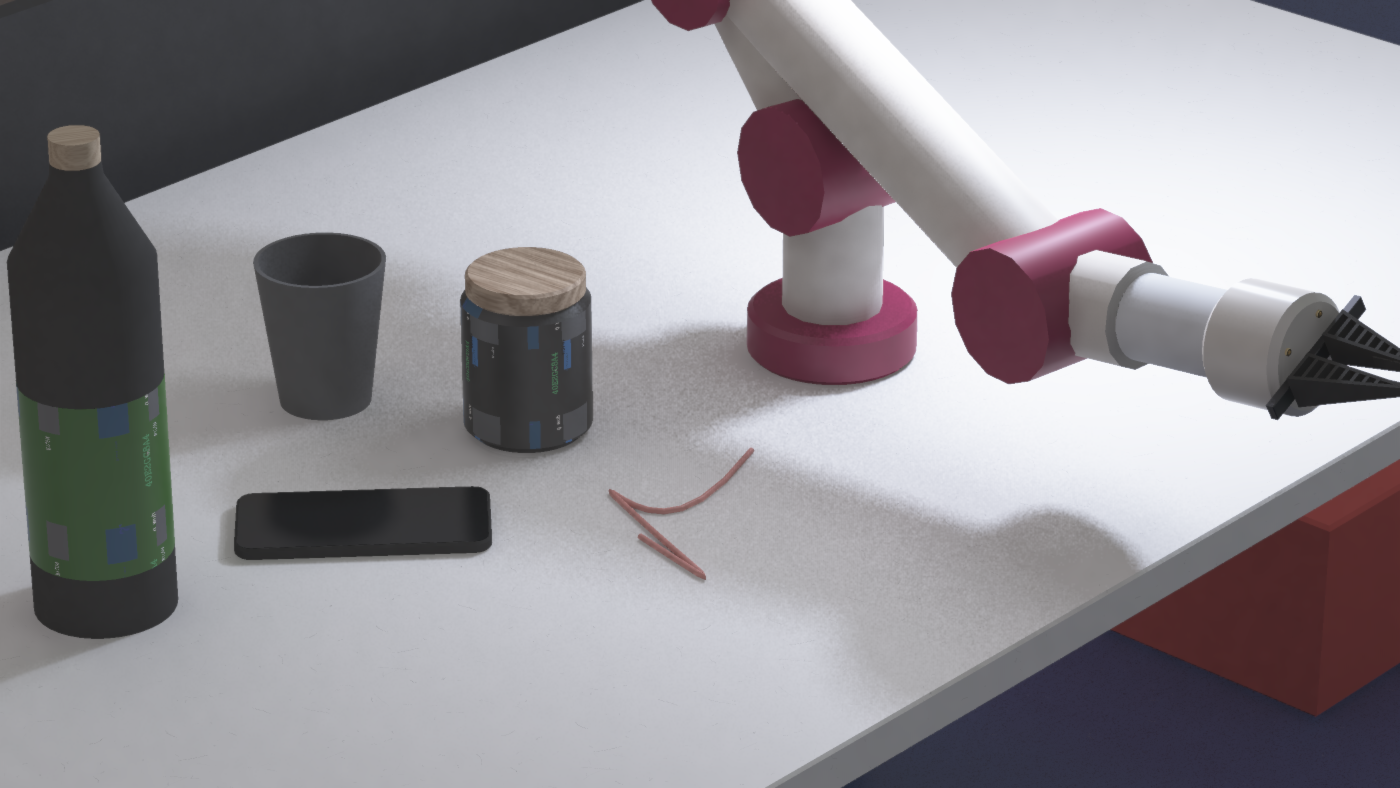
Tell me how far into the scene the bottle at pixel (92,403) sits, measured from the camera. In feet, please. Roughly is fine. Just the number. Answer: 8
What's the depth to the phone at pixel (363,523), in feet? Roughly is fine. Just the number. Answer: 9
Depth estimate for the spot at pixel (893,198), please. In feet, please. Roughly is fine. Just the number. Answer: 9
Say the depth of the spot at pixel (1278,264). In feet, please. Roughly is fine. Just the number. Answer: 10
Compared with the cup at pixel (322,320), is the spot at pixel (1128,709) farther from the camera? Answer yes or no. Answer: Yes.
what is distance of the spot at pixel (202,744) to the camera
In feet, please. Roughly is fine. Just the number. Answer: 8
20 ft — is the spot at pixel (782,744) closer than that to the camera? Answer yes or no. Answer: Yes.
